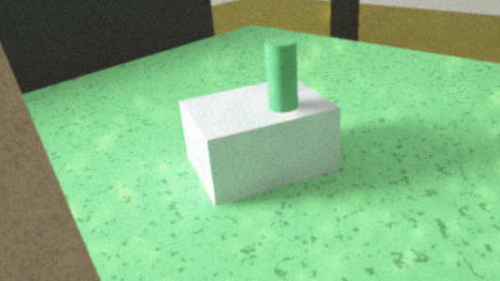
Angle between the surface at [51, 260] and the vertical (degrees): 14
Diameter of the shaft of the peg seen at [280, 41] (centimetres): 2.4
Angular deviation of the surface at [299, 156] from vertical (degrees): 0
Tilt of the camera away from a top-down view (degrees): 62
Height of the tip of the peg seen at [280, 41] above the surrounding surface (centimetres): 5.2
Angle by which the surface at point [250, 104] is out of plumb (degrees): 90
